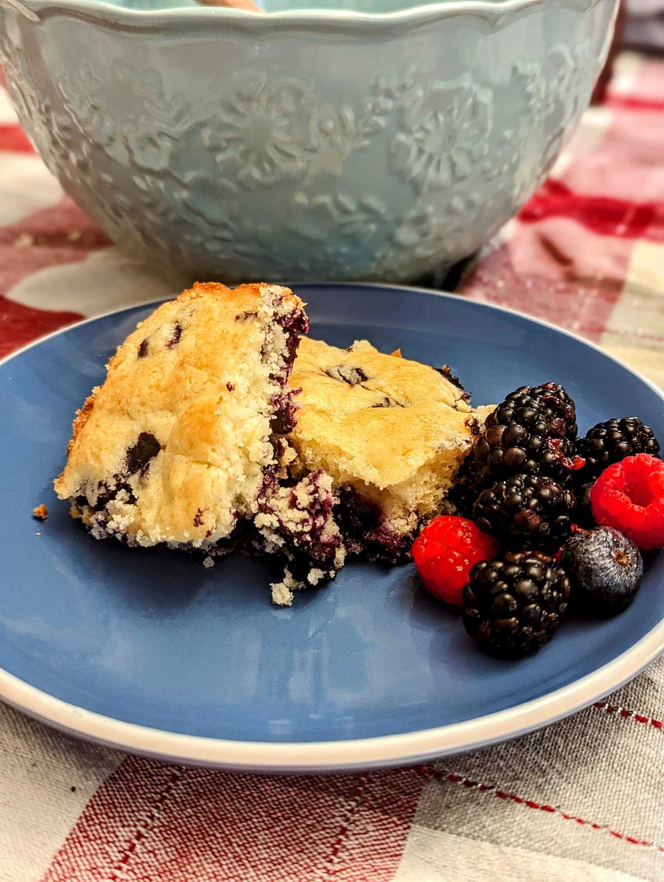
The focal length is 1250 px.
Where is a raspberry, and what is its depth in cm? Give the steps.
Pixel: (451, 555)
Endpoints: (429, 592), (471, 520)
Span in pixels = √((471 − 429)² + (592 − 520)²) = 83 px
Physical span ≈ 1.8 cm
Depth = focal length × physical span / span in pixels = 1250 × 1.8 / 83 = 27.1 cm
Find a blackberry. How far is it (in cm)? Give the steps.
Pixel: (525, 438)
Endpoints: (461, 502), (573, 403)
Span in pixels = √((573 − 461)² + (502 − 403)²) = 149 px
Physical span ≈ 3.4 cm
Depth = focal length × physical span / span in pixels = 1250 × 3.4 / 149 = 28.5 cm
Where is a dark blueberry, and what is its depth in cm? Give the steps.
Pixel: (603, 570)
Endpoints: (590, 530), (617, 612)
Span in pixels = √((617 − 590)² + (612 − 530)²) = 86 px
Physical span ≈ 1.8 cm
Depth = focal length × physical span / span in pixels = 1250 × 1.8 / 86 = 26.2 cm
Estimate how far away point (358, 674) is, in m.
0.257
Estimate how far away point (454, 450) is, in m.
0.293
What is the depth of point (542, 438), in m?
0.281
